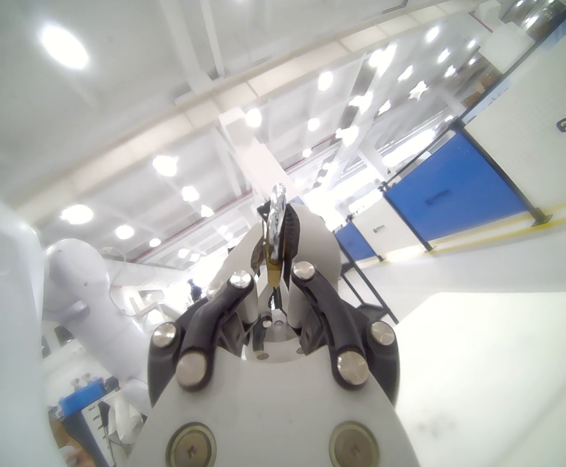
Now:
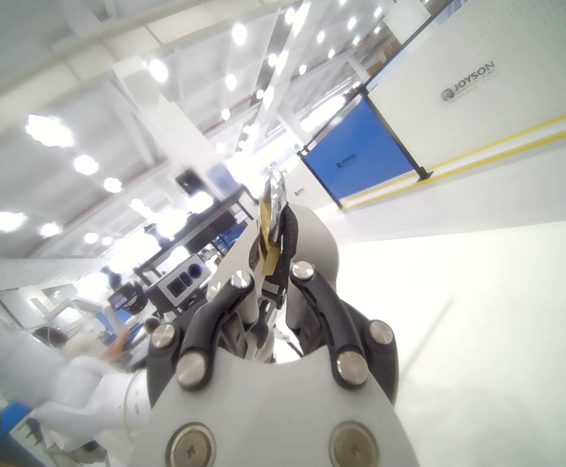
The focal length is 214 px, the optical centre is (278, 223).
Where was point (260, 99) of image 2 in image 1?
[340, 138]
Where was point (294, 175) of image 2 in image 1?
[373, 211]
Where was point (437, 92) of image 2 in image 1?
[551, 122]
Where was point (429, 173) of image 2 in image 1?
[547, 216]
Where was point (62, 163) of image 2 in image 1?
[172, 191]
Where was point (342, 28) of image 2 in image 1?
[432, 63]
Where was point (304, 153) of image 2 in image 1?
[385, 188]
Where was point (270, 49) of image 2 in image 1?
[354, 91]
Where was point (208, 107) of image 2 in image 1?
[292, 146]
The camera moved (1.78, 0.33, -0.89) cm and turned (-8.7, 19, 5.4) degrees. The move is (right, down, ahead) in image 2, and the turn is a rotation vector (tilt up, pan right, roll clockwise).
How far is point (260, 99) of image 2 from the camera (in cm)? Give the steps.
In image 1: (340, 138)
Lens distortion: small
Corrected for the turn = (340, 138) rotated by (8.7, -19, -5.4) degrees = (259, 99)
Disparity in x = 259 - 260 = -1 px, too small to triangulate
Estimated depth ≈ 468.7 cm
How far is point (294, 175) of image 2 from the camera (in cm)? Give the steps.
In image 1: (373, 211)
Lens distortion: small
Corrected for the turn = (373, 211) rotated by (8.7, -19, -5.4) degrees = (295, 175)
Disparity in x = 295 - 294 = 1 px, too small to triangulate
Estimated depth ≈ 378.1 cm
